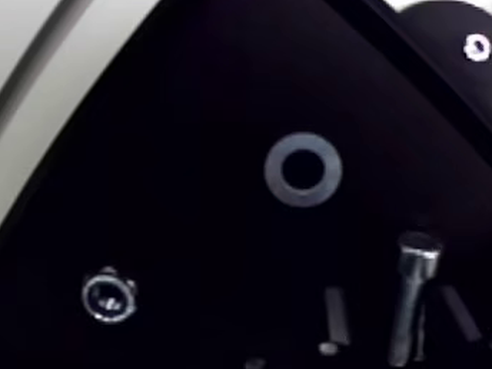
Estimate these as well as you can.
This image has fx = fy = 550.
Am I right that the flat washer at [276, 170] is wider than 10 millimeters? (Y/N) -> Y
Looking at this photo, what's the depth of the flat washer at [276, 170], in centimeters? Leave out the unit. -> 16.5
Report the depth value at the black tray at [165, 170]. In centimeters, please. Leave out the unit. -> 16.4
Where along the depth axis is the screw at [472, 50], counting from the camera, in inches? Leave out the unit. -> 5.8
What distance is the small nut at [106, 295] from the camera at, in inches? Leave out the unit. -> 7.0
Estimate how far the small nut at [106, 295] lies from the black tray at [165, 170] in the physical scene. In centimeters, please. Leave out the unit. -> 4.8
